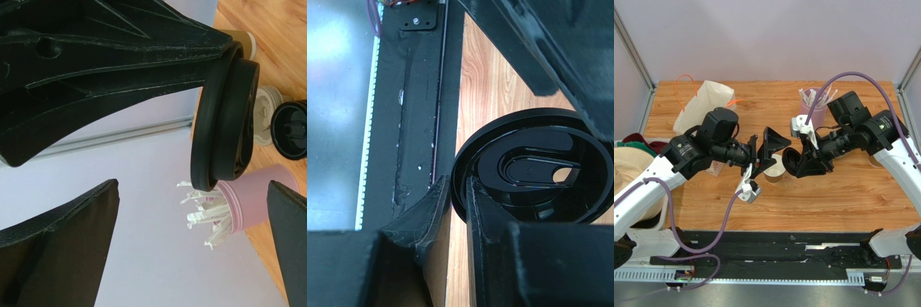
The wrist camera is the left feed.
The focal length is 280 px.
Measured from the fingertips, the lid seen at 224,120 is 42 millimetres away.
